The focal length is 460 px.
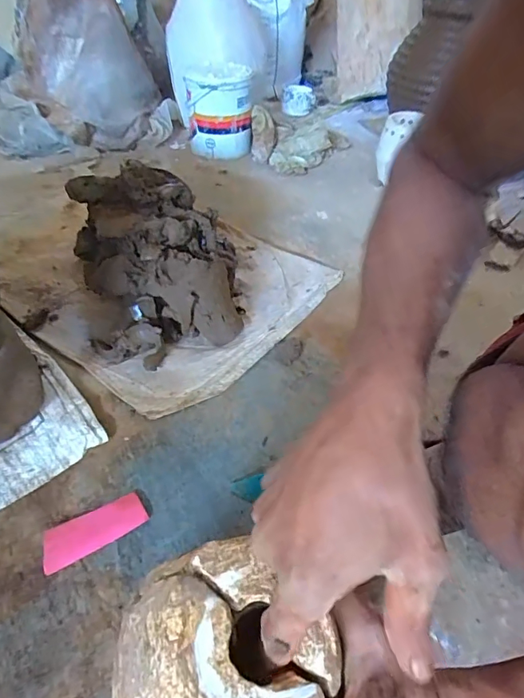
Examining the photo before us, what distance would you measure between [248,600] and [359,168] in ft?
3.665

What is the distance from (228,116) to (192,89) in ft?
0.347

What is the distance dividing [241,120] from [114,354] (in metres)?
0.803

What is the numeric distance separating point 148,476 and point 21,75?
1.370 m

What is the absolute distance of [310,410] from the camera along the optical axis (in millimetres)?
632

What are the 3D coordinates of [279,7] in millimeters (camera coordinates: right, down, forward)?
(55, -1043, 1405)

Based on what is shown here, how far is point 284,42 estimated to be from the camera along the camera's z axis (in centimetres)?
146.5

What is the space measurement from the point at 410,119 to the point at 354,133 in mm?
291

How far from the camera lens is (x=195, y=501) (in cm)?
53.9

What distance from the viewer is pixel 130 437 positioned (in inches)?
23.38

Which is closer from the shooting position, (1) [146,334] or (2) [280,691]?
(2) [280,691]

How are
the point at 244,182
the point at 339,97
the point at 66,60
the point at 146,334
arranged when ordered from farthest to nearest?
the point at 339,97 → the point at 66,60 → the point at 244,182 → the point at 146,334

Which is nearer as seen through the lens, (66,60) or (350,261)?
(350,261)

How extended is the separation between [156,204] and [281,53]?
41.70 inches

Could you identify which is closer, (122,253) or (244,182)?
(122,253)

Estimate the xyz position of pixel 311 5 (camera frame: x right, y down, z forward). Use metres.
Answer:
(0.167, -1.152, 1.540)

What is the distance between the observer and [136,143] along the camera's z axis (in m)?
1.265

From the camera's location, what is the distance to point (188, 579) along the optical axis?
252 millimetres

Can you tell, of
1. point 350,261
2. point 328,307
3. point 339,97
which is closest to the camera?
point 328,307

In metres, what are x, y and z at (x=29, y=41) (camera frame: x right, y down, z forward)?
(-0.685, -0.909, 1.357)

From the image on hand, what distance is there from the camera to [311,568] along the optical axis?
213 mm

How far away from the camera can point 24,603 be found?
45.4 centimetres

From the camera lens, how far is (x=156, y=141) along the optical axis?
1283mm
